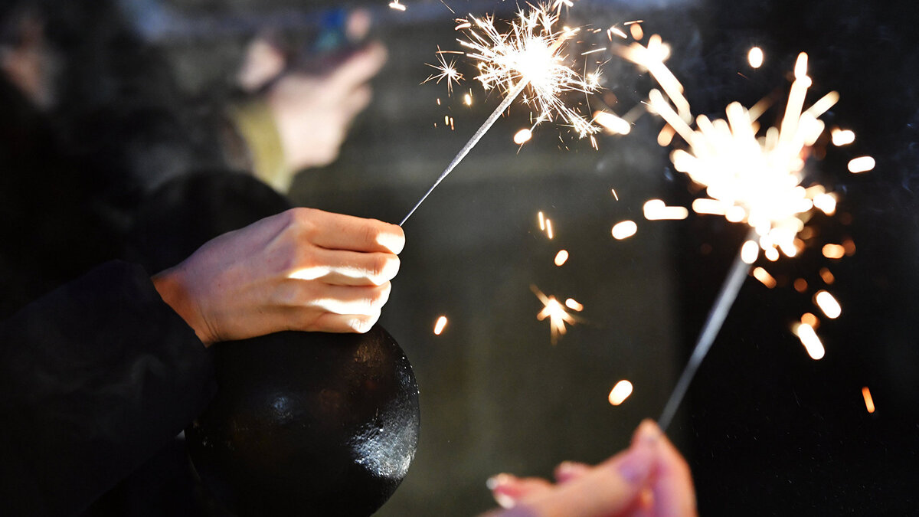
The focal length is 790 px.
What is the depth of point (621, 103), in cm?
30.7
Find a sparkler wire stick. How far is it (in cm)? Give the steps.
Location: (707, 334)
Edge pixels: (661, 428), (754, 233)
Size in pixels = sqrt((754 - 661)^2 + (428 - 233)^2) = 216 px
True size ≈ 8.5 cm
Distance = focal length * true size / size in pixels = 790 * 8.5 / 216 = 31.1 cm
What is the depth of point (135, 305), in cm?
16.0
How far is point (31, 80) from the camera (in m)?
0.226
